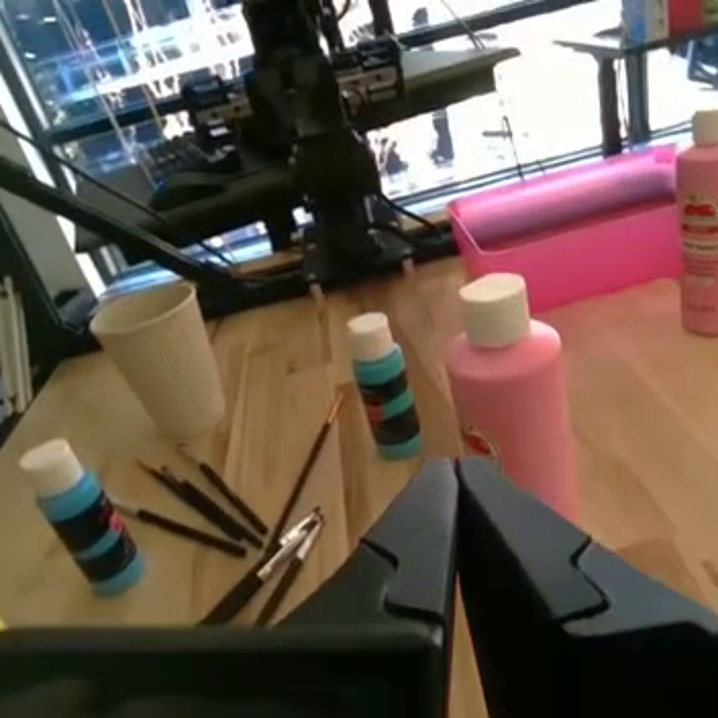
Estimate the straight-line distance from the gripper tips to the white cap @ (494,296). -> 165 mm
